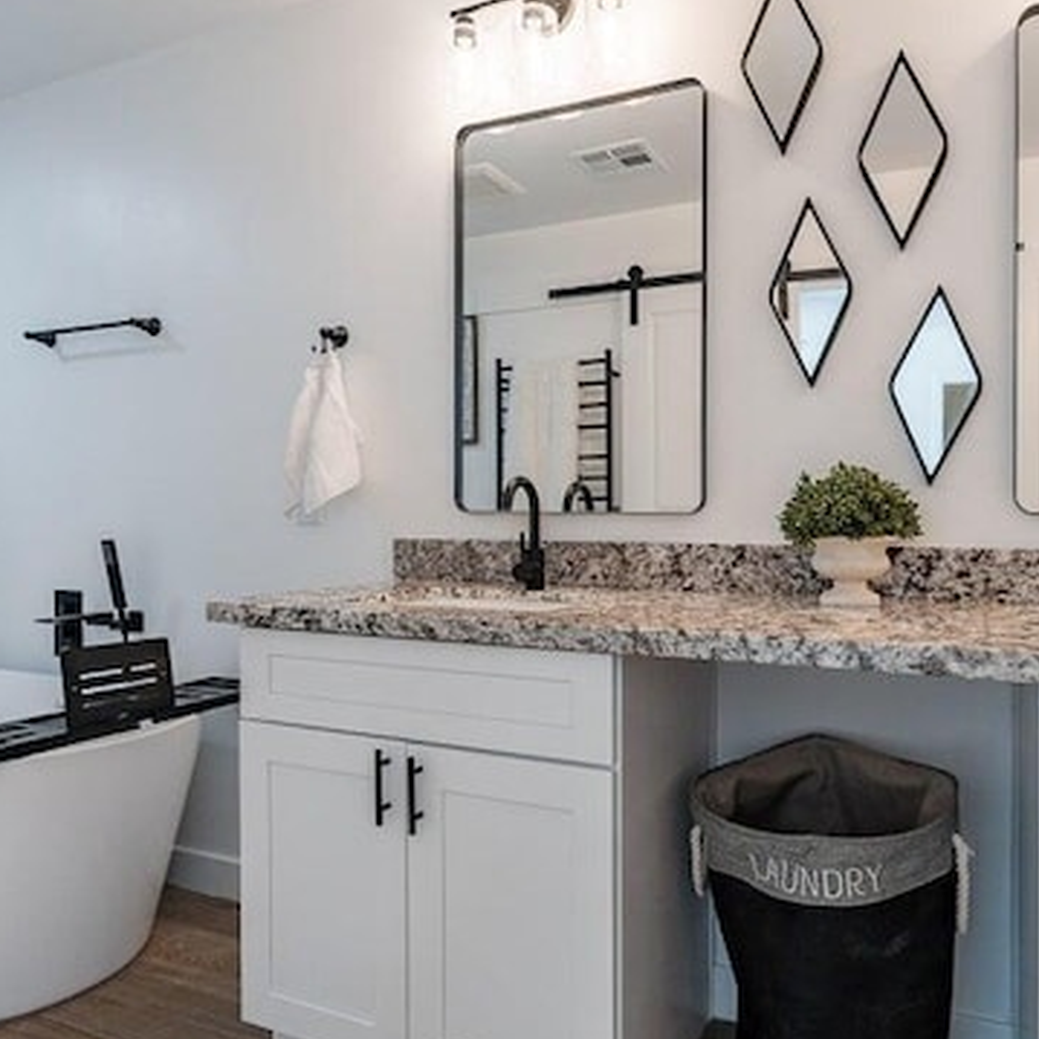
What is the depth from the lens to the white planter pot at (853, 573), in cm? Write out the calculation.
Opposite edges: (810, 564), (891, 564)
Actual size parallel to the image plane ~ 14.0 cm
Size in pixels = 891 - 810 = 81 px
Focal length ~ 910 px
Depth = focal length * actual size / size in pixels = 910 * 14.0 / 81 = 157.3 cm
